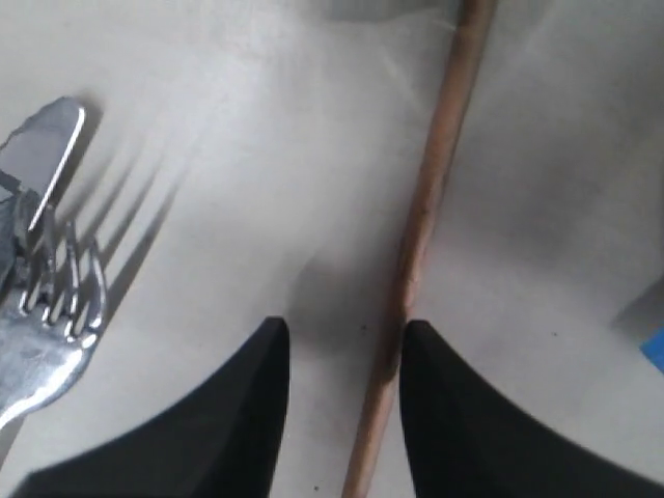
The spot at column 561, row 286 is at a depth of 12 centimetres.
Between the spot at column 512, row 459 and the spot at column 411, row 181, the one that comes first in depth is the spot at column 512, row 459.
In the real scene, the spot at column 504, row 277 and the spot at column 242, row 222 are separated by 6 centimetres, point to point.
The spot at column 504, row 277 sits 12 centimetres from the camera.
